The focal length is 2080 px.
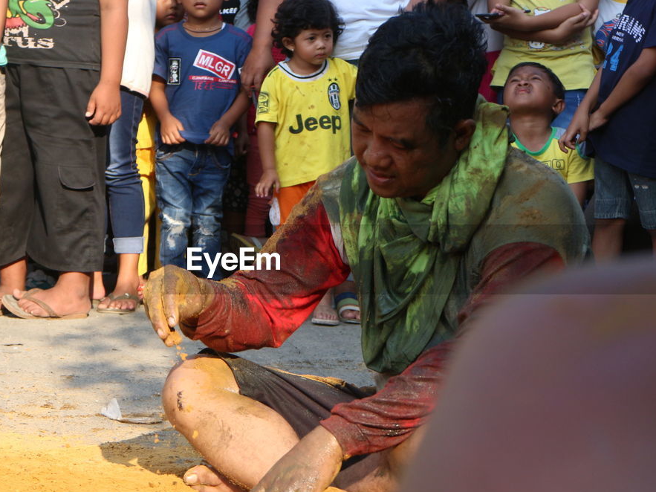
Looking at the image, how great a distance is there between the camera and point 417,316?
609cm

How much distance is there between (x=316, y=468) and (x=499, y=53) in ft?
21.2

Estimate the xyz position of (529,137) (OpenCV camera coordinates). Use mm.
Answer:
(1054, -566, 10913)

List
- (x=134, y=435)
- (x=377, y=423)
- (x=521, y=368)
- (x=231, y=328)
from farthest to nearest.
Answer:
(x=134, y=435), (x=231, y=328), (x=377, y=423), (x=521, y=368)

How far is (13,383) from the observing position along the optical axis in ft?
28.2

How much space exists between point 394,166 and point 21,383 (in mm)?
3390

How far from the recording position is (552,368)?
1.11 m

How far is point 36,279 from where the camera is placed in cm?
1217

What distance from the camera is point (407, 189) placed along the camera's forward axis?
19.0 feet

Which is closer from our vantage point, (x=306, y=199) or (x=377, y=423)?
(x=377, y=423)

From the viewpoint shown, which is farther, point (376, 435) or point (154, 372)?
point (154, 372)

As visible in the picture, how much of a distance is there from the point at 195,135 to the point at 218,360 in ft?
17.8

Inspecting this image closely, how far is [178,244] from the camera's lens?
1188cm

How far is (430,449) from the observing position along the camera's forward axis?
47.6 inches

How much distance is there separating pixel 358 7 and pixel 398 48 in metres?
5.70

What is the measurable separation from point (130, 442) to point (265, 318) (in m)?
1.13

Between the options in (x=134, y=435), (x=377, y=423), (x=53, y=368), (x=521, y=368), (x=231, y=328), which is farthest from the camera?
(x=53, y=368)

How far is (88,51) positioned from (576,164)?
8.68ft

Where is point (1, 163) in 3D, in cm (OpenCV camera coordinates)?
(-174, -44, 1111)

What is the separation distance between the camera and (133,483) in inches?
251

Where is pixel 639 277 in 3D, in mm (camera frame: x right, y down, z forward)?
(173, 18, 1162)

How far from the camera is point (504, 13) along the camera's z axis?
10.8 metres

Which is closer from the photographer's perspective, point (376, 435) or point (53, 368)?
point (376, 435)
